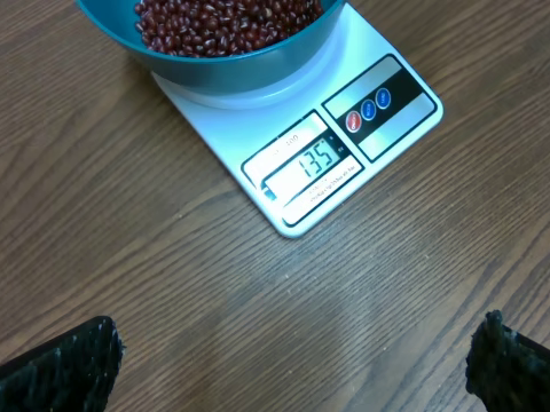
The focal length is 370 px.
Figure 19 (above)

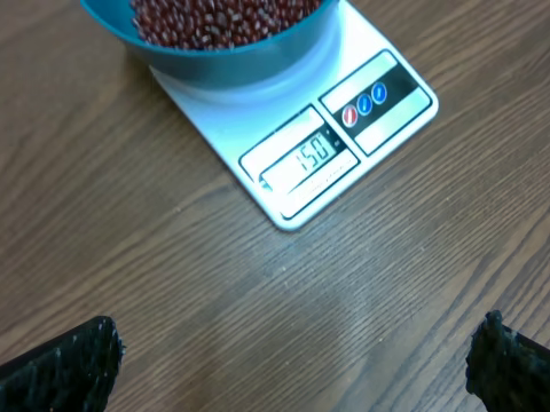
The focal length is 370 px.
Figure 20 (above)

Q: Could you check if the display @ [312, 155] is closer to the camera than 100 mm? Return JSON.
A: {"value": false}
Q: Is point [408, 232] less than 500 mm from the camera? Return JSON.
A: {"value": true}
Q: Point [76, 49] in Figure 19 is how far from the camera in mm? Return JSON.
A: {"value_mm": 315}
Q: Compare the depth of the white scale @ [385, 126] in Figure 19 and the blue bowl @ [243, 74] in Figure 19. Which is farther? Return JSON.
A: {"value": "white scale"}
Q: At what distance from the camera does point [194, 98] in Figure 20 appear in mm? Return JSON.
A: {"value_mm": 267}
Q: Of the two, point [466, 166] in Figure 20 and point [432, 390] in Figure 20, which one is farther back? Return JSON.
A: {"value": "point [466, 166] in Figure 20"}
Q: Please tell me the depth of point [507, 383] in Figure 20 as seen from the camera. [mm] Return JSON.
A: {"value_mm": 79}
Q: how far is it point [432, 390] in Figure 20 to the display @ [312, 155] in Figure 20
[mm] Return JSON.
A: {"value_mm": 175}
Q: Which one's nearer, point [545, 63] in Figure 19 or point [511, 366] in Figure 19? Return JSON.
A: {"value": "point [511, 366] in Figure 19"}
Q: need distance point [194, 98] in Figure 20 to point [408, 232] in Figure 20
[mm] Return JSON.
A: {"value_mm": 179}
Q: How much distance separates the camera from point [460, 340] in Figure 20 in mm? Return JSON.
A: {"value_mm": 238}
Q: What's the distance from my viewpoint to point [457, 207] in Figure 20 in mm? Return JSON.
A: {"value_mm": 260}
